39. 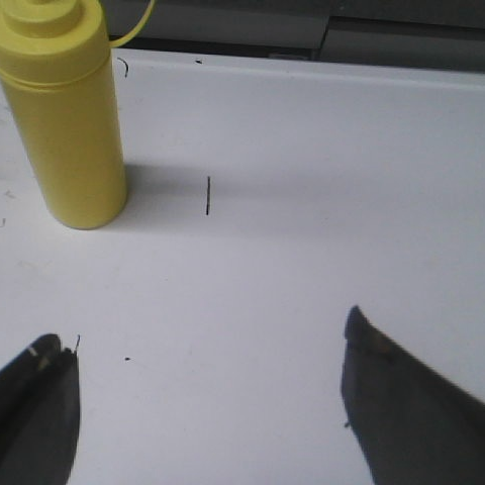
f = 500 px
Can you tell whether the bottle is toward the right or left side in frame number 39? Left.
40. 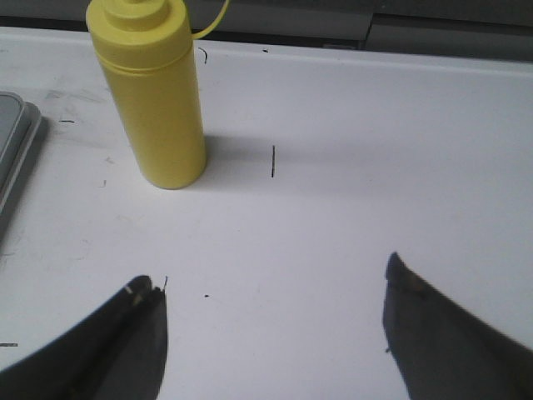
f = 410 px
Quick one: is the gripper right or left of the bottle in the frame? Right.
